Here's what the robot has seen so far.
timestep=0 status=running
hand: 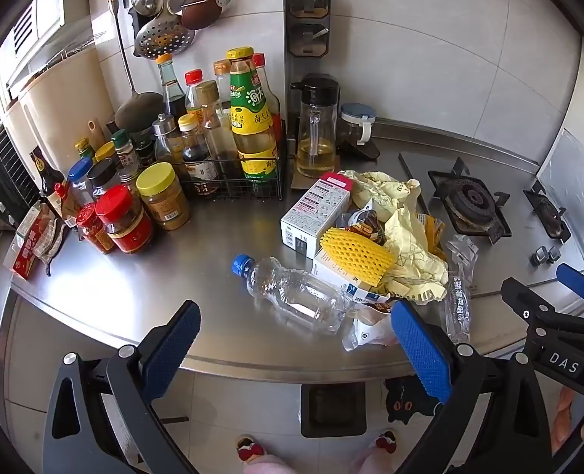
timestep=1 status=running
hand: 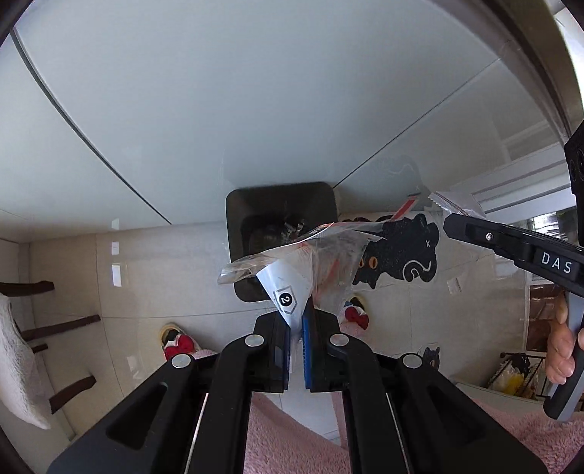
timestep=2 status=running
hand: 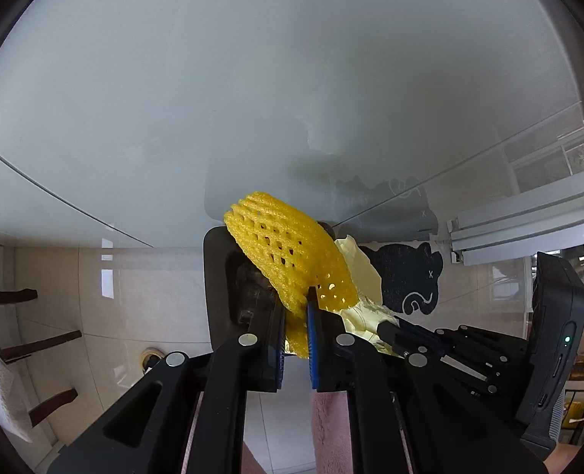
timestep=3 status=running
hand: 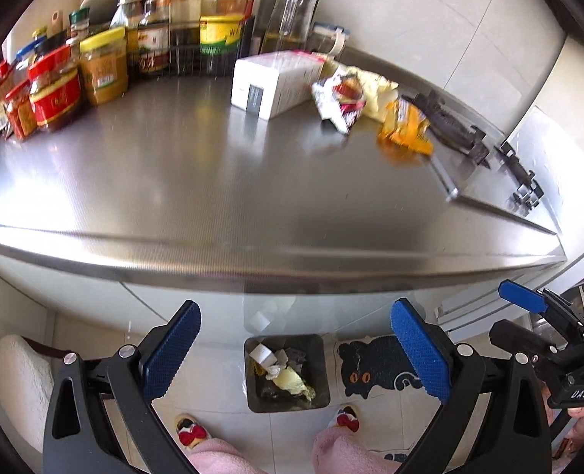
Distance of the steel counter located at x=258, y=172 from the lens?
Maybe 189 mm.
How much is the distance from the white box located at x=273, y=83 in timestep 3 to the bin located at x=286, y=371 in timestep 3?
Straight line: 650 mm.
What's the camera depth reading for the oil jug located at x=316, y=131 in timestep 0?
Roughly 349 mm.
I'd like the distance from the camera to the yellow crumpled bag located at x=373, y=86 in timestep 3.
The yellow crumpled bag located at x=373, y=86 in timestep 3 sits about 272 mm away.
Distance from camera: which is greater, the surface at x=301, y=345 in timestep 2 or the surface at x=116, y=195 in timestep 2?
Looks like the surface at x=116, y=195 in timestep 2.
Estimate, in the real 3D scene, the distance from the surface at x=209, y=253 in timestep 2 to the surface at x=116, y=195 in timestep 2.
I get 161 mm.
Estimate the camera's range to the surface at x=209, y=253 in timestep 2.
Roughly 317 mm from the viewpoint.
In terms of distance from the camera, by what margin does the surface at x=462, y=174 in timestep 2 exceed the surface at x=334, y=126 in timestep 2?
62 mm behind.
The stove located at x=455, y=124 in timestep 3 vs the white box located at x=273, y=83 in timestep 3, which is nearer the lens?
That would be the white box.
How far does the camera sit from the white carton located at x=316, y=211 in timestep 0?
It's roughly 337 mm from the lens.
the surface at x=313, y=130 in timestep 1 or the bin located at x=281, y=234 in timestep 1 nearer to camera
The surface at x=313, y=130 in timestep 1 is nearer the lens.
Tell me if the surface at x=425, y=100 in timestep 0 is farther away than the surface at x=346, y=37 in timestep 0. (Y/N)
Y
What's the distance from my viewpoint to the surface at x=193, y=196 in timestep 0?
Its depth is about 433 mm.
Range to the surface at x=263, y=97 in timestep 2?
Approximately 95 mm.
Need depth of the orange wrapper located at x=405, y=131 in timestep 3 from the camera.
About 258 mm from the camera.
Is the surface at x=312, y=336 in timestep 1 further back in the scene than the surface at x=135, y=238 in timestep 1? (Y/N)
N
